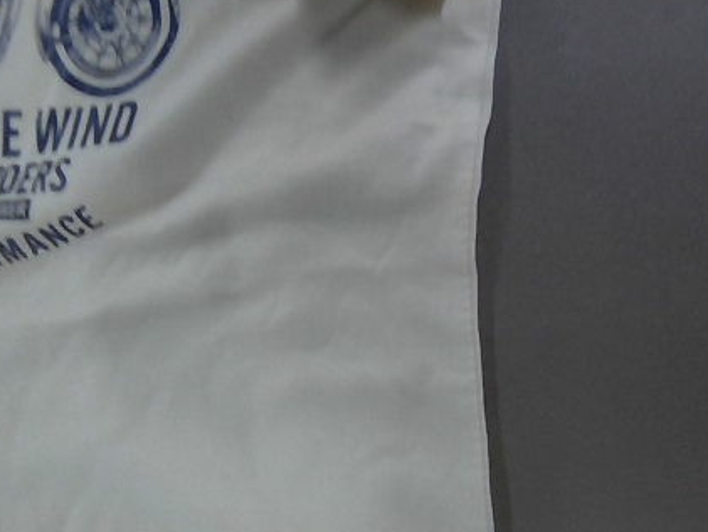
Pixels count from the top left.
Query: Estimate the distance that separates the spot at column 41, row 202 and the spot at column 278, row 344.
[1] 332 millimetres
[2] 95 millimetres
[3] 621 millimetres
[4] 177 millimetres
Result: [2]
Query: please estimate depth for the spot at column 528, row 24
[1] 57 millimetres
[2] 244 millimetres
[3] 506 millimetres
[4] 118 millimetres
Result: [2]
Query: For this image, determine the depth of the spot at column 422, row 482.
[1] 141 millimetres
[2] 240 millimetres
Result: [2]
